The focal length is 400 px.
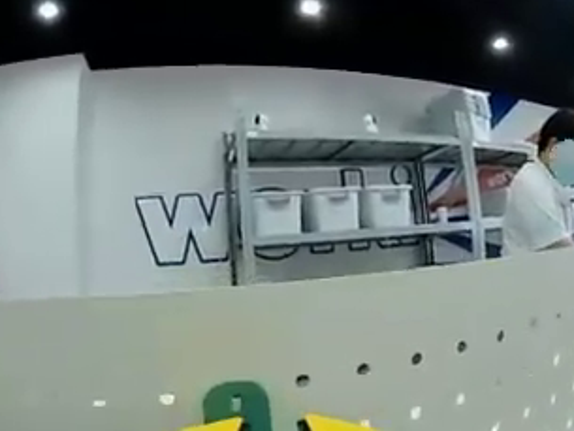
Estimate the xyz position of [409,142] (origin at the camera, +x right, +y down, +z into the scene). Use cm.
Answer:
(80.0, -48.2, 248.9)

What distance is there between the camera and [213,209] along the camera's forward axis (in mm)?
2579

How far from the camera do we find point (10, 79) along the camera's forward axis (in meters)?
2.061

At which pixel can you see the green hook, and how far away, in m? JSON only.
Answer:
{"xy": [245, 409], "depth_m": 0.131}

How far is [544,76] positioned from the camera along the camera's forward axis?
3.552m

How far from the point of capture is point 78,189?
7.167 feet

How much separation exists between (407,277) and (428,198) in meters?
3.040

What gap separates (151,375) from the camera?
0.129m

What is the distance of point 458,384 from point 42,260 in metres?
2.344

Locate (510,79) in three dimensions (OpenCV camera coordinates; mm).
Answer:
(2416, -1471, 3621)

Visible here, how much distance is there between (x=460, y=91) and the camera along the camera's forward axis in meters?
2.649

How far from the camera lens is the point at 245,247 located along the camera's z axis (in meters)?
1.959

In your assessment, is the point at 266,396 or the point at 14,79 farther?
the point at 14,79

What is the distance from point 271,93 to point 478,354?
2842 mm

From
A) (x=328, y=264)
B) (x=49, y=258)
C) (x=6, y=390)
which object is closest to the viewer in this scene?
(x=6, y=390)

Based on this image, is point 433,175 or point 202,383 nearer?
point 202,383

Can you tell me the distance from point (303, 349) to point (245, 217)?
180.9 cm

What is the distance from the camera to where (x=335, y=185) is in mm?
2834
